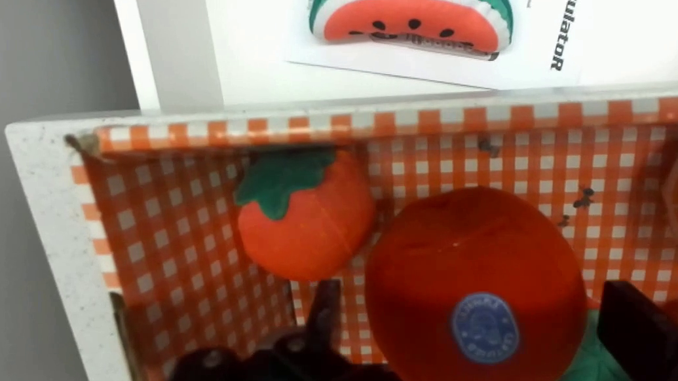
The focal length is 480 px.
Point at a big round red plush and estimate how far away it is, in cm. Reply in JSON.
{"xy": [464, 273], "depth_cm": 15.6}
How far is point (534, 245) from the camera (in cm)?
16.4
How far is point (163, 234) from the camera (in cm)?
15.7
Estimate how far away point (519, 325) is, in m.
0.154
